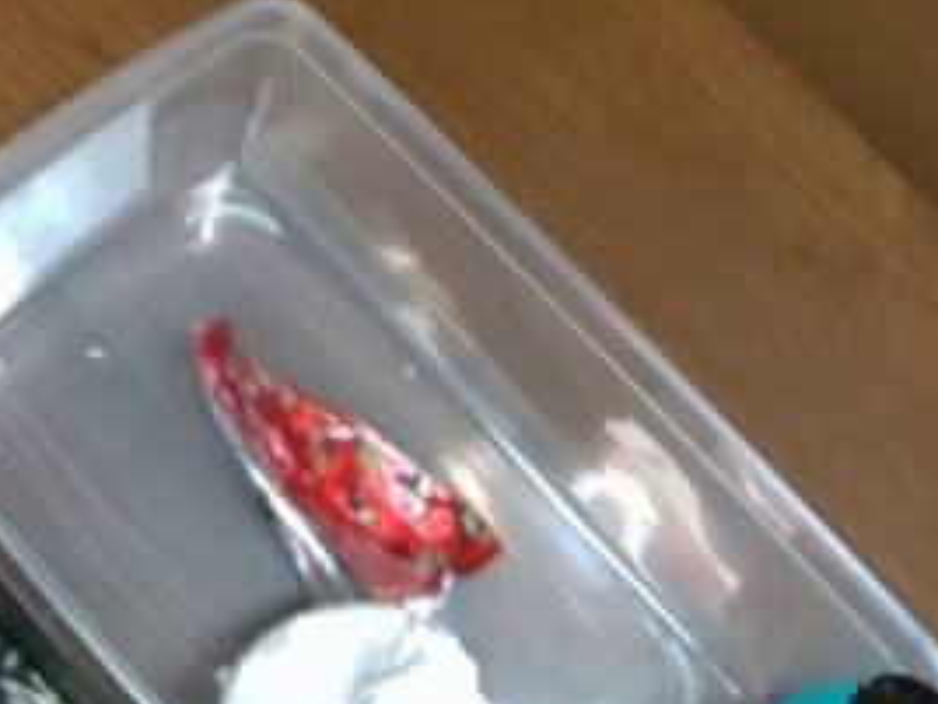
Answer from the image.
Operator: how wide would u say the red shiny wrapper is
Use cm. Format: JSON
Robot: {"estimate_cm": 3.9}
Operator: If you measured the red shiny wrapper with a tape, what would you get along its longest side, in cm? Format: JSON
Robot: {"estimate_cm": 11.6}
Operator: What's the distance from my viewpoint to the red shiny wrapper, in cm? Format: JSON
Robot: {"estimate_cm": 40.1}
